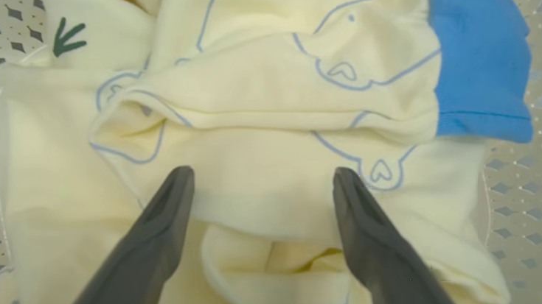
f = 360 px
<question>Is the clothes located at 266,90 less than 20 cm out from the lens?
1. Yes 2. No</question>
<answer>1.</answer>
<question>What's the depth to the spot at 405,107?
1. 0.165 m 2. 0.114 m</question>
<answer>2.</answer>
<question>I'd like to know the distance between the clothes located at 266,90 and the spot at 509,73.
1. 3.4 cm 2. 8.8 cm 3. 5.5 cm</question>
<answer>2.</answer>
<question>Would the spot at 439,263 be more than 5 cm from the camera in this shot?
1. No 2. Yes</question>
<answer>2.</answer>
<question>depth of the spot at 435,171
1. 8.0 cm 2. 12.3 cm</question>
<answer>2.</answer>
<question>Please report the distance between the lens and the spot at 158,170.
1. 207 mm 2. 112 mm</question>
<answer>2.</answer>
